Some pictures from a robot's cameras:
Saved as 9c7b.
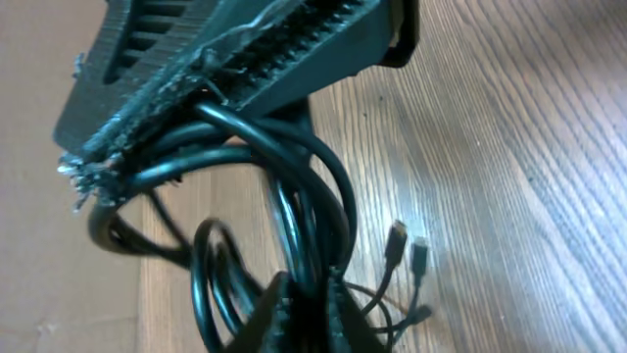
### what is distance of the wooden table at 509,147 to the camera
297 mm

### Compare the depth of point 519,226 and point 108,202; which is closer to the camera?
Point 108,202

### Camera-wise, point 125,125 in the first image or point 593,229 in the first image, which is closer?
Point 125,125 in the first image

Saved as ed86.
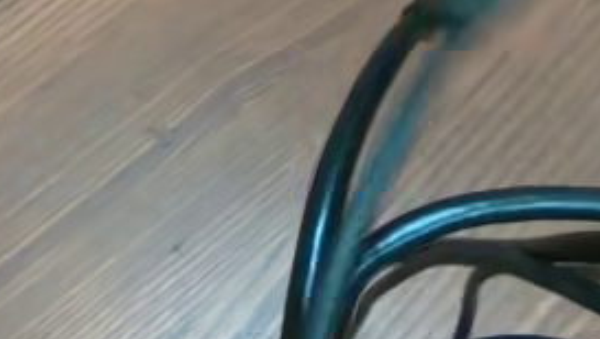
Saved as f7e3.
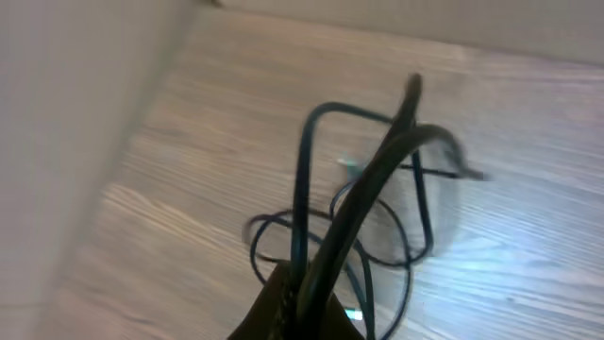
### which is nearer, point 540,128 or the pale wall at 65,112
Point 540,128

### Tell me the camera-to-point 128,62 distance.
538 mm

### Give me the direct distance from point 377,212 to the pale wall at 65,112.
489 mm

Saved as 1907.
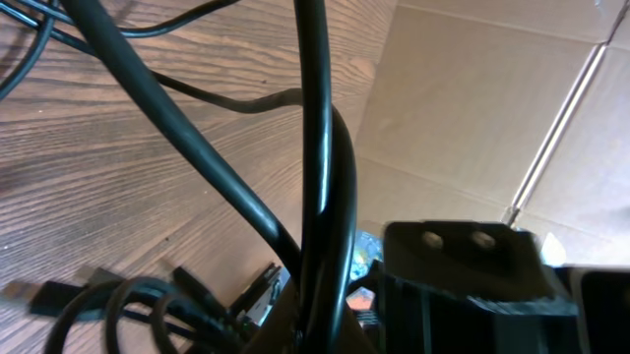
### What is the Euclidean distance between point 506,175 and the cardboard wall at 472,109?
182 mm

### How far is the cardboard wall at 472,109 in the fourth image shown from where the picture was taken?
761 mm

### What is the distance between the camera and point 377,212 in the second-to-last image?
408 mm

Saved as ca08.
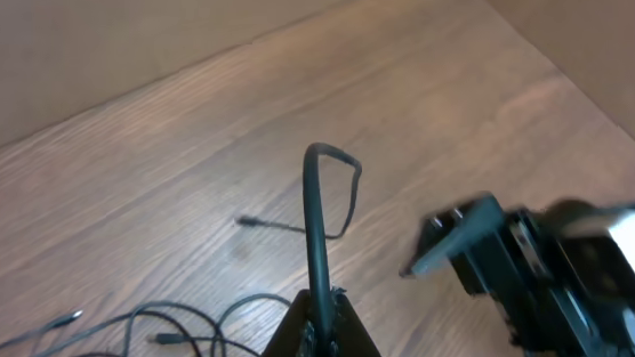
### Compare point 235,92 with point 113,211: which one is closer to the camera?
Point 113,211

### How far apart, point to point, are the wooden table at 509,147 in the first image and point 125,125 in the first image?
323 mm

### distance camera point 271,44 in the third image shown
527 mm

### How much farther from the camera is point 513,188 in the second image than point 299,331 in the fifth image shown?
352 mm

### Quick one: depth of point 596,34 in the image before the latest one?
642 mm

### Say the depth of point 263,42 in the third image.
533 mm

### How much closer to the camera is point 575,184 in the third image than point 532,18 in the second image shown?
113 mm

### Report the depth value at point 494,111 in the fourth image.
745 mm

